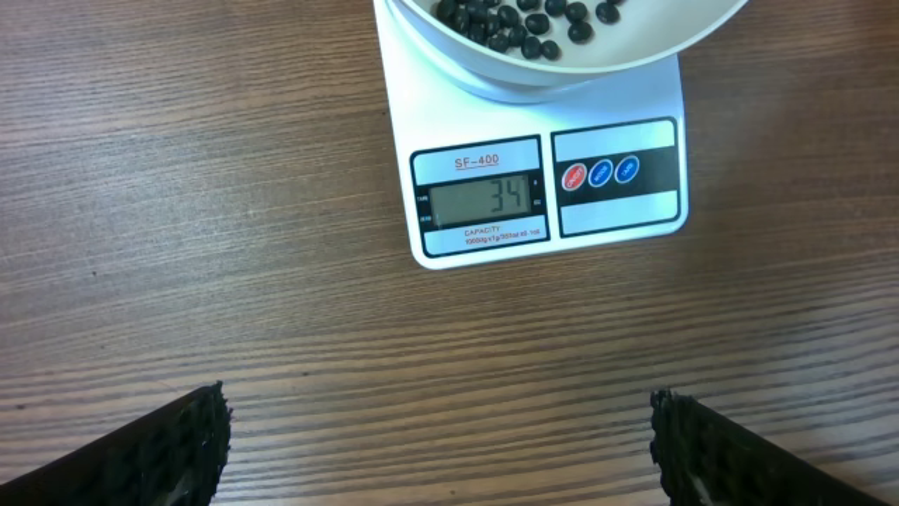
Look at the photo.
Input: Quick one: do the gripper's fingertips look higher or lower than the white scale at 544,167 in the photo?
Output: Lower
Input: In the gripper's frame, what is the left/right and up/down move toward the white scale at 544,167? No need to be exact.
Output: Right by 5 cm; up by 1 cm
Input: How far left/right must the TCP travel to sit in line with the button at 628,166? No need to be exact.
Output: Right by 9 cm
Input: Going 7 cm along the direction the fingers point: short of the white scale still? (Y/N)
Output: Y
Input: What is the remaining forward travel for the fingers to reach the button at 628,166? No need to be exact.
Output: 16 cm
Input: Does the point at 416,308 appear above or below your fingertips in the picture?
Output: Above
